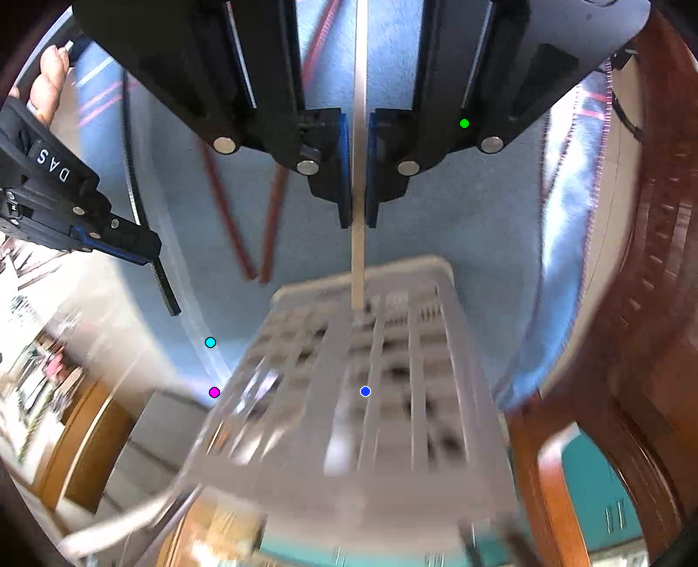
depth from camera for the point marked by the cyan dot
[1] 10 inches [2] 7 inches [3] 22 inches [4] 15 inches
1
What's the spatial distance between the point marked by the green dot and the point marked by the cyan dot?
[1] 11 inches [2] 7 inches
1
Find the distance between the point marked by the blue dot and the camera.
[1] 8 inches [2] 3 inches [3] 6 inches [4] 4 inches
4
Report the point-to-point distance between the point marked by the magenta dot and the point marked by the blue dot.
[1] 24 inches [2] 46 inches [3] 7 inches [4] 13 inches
4
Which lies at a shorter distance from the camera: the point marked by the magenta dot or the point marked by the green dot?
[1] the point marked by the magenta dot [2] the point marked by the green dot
2
